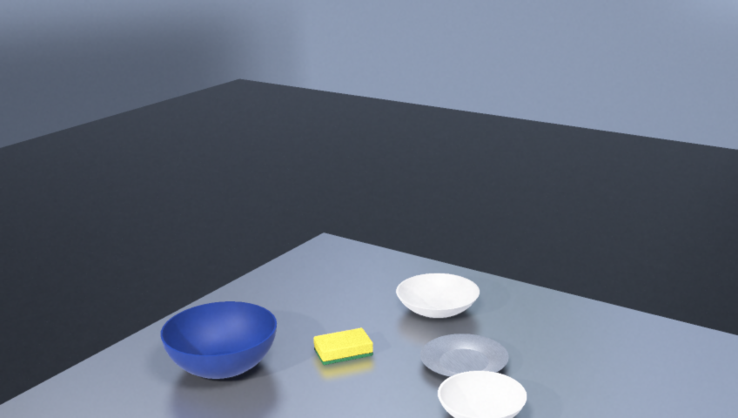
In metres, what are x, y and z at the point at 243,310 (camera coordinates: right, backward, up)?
(-0.211, -1.530, -0.170)

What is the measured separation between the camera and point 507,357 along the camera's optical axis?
144.3 cm

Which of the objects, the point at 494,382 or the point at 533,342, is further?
the point at 533,342

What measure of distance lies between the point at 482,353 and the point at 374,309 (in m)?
0.24

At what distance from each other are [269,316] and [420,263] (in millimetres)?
432

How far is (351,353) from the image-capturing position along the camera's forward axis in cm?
147.3

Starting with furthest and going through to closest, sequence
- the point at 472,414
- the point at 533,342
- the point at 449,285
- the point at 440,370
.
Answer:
the point at 449,285 > the point at 533,342 > the point at 440,370 > the point at 472,414

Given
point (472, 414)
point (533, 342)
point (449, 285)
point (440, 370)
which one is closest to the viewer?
point (472, 414)

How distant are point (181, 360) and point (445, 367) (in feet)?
1.34

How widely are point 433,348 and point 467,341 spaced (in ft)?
0.20

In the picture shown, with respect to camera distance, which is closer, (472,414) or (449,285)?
(472,414)

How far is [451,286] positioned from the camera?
5.514ft

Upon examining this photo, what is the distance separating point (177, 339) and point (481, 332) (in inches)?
19.97

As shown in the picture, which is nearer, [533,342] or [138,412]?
[138,412]

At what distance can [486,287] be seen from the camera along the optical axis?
171.4 centimetres

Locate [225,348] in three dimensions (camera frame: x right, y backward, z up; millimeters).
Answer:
(-237, -1511, -231)

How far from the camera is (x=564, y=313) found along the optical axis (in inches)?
63.40

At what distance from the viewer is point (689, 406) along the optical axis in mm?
1329

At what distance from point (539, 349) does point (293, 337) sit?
411 millimetres

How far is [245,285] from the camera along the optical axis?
1752 mm

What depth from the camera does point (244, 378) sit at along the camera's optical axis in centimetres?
143.3

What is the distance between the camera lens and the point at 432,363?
143.7 cm

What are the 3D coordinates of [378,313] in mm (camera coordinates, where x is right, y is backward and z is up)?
(16, -1626, -187)
